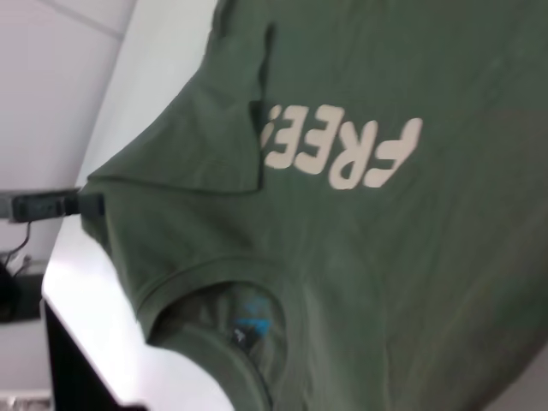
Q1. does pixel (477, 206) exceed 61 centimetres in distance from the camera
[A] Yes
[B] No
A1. B

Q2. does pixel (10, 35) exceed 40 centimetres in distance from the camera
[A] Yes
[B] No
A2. A

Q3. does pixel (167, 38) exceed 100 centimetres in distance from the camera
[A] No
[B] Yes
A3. A

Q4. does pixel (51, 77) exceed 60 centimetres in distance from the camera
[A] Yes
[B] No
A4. A

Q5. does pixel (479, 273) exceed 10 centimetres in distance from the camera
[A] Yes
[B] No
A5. A

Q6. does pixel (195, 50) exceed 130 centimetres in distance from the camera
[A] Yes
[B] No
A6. B

